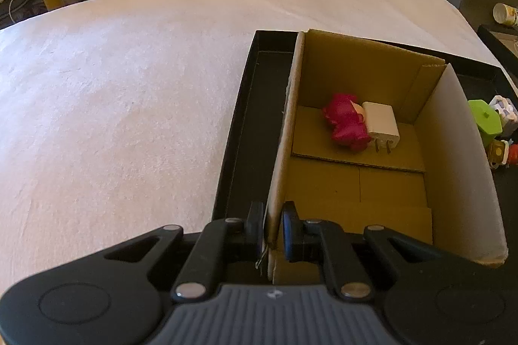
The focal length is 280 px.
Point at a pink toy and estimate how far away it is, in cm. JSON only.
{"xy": [344, 121], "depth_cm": 25.2}
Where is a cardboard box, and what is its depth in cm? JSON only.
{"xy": [463, 160], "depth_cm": 18.3}
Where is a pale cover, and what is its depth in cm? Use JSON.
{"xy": [126, 100], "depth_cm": 31.6}
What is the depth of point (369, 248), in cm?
8.4
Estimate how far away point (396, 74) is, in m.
0.243
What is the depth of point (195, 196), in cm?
24.2
